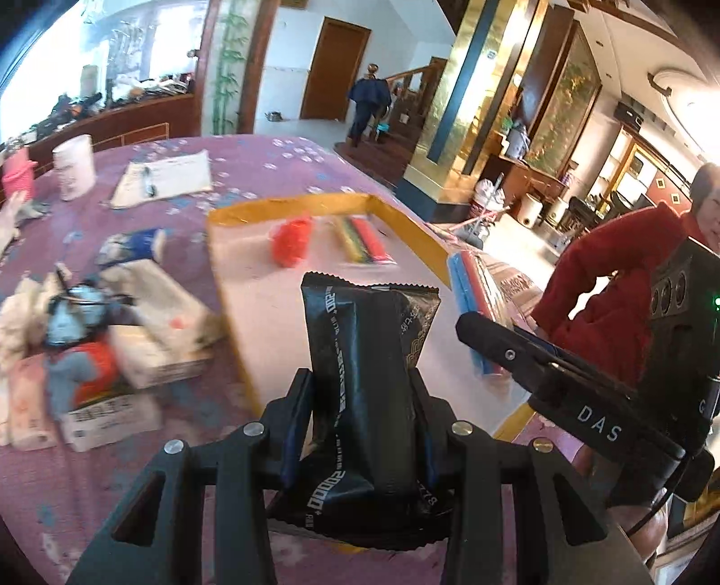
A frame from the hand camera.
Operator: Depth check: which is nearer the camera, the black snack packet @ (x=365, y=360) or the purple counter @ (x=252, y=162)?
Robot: the black snack packet
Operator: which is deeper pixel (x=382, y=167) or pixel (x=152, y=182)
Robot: pixel (x=382, y=167)
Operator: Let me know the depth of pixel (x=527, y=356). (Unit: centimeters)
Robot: 10.7 centimeters
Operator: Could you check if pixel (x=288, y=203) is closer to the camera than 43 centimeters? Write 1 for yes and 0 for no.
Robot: 1
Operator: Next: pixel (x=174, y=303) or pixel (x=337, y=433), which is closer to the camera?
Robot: pixel (x=337, y=433)
